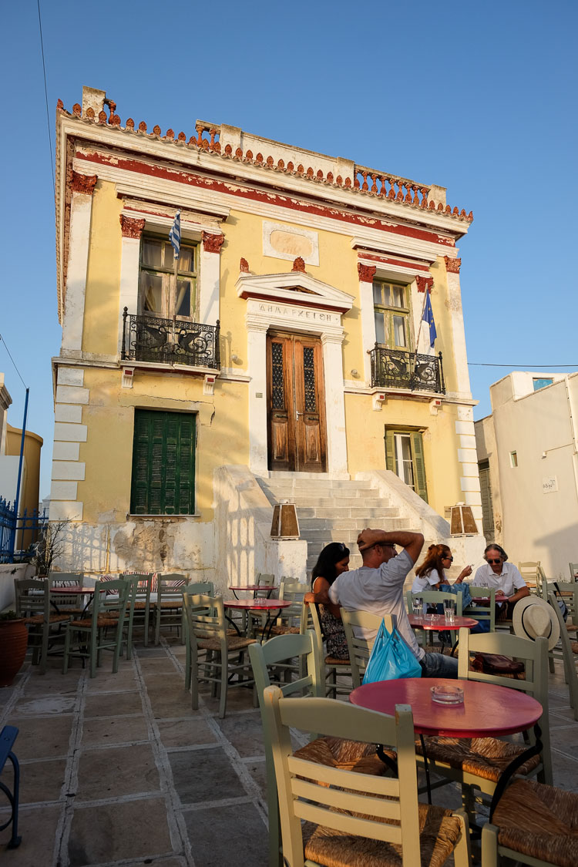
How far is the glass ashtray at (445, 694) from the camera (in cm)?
222.3
